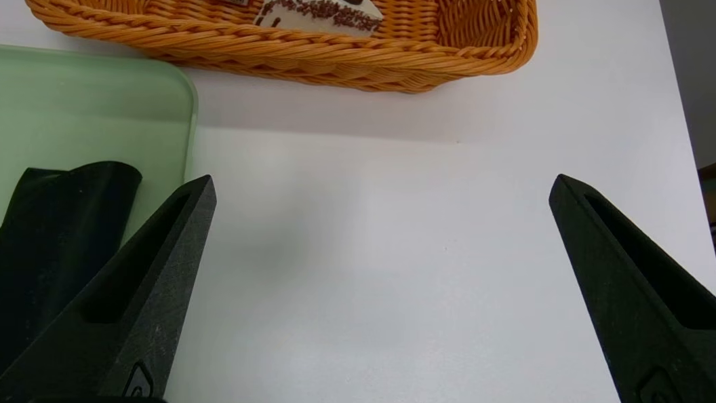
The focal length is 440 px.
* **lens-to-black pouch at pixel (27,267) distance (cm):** 23
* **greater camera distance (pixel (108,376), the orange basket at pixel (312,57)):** orange basket at pixel (312,57)
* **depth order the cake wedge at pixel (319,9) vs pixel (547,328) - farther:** pixel (547,328)
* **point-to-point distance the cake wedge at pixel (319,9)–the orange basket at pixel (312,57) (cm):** 4
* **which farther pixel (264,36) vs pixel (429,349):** pixel (429,349)
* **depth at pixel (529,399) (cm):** 29
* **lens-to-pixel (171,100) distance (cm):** 31
